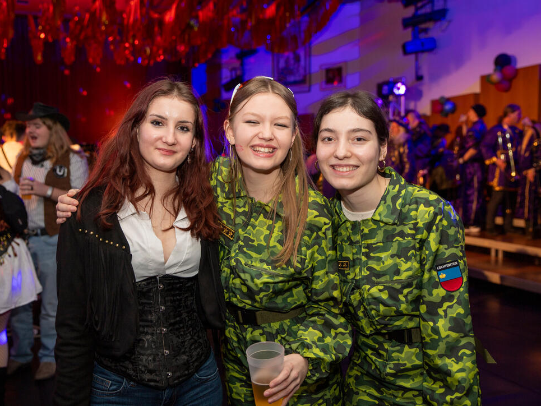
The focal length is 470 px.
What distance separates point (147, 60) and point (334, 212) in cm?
897

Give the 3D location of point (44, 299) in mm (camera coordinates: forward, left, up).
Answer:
(3285, 1615, -691)

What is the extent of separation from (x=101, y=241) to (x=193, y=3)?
6.11 m

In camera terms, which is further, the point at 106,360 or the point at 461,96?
the point at 461,96

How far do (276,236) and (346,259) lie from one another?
0.28 m

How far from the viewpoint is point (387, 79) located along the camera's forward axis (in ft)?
35.4

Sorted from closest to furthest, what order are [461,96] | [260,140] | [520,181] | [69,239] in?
[69,239] → [260,140] → [520,181] → [461,96]

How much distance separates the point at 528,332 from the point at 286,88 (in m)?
3.75

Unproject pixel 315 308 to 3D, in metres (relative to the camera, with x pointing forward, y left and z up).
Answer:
(1.63, -0.16, -0.37)

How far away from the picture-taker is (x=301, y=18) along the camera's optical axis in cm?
996

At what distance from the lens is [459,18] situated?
920cm

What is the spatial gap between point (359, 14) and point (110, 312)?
37.2 feet

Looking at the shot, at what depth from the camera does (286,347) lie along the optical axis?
159 cm

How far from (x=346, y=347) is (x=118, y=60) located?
8.01 m

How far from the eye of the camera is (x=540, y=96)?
300 inches

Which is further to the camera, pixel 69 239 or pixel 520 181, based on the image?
pixel 520 181

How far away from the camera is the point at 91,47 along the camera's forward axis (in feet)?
26.6

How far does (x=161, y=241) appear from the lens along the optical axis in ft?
4.94

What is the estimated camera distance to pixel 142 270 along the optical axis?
1.47 m

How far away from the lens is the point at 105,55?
12.6 meters

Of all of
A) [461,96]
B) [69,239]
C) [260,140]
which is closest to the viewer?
[69,239]

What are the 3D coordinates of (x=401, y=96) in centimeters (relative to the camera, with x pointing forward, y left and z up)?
(930, -259, 211)

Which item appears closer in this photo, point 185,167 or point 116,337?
point 116,337
